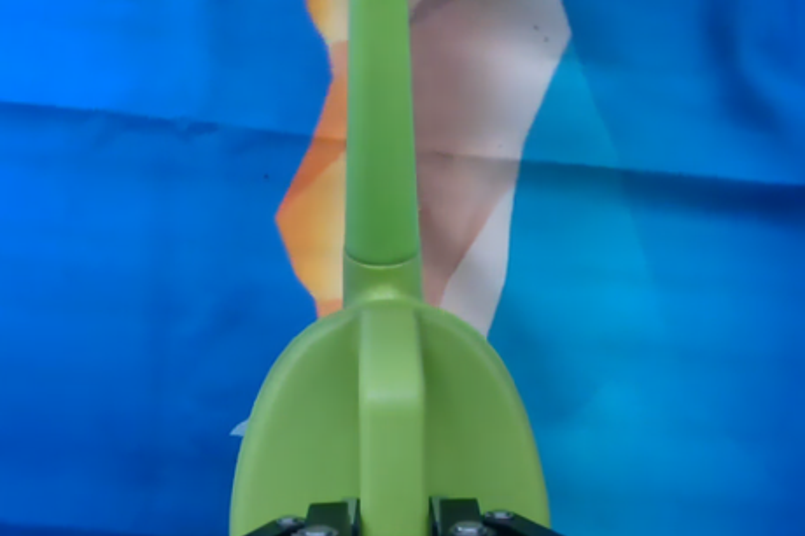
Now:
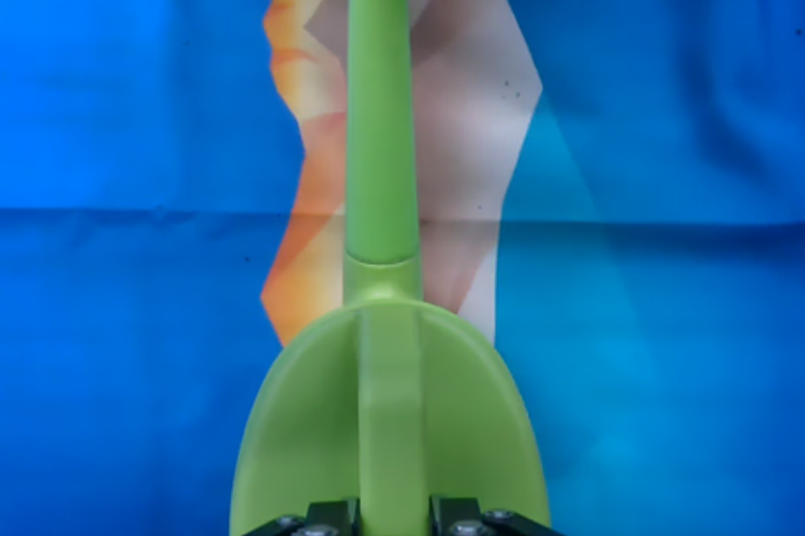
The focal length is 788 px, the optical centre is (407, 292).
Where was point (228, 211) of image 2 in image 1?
[249, 128]
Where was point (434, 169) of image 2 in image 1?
[458, 104]
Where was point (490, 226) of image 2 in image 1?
[510, 165]
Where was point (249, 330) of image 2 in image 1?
[258, 248]
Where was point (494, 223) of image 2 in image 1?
[514, 162]
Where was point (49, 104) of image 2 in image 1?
[82, 7]
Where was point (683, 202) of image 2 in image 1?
[701, 158]
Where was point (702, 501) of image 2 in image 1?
[701, 460]
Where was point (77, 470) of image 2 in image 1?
[70, 373]
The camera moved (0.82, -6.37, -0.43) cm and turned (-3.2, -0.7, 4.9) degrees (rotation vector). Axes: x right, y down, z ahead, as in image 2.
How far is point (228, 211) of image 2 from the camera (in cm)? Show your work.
Same point in image 1: (249, 128)
Lens distortion: small
With the camera's turn undone = (249, 128) rotated by (3.2, 0.7, -4.9) degrees = (242, 96)
Disparity in y = 96 - 211 = -115 px
Pixels from centre = 96 - 292 = -196 px
Depth = (focal length · move down - pixels from centre · move ahead) / disparity = (788 · (-6.37) - (-196) · (-0.43)) / (-115) = (-5019.56 - 84.28) / (-115) = -5103.84 / (-115) = 44.4 cm
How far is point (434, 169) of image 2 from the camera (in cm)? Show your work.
Same point in image 1: (458, 104)
Lens distortion: small
With the camera's turn undone = (458, 104) rotated by (3.2, 0.7, -4.9) degrees = (450, 53)
Disparity in y = 53 - 169 = -116 px
Pixels from centre = 53 - 292 = -239 px
Depth = (focal length · move down - pixels from centre · move ahead) / disparity = (788 · (-6.37) - (-239) · (-0.43)) / (-116) = (-5019.56 - 102.77) / (-116) = -5122.33 / (-116) = 44.2 cm
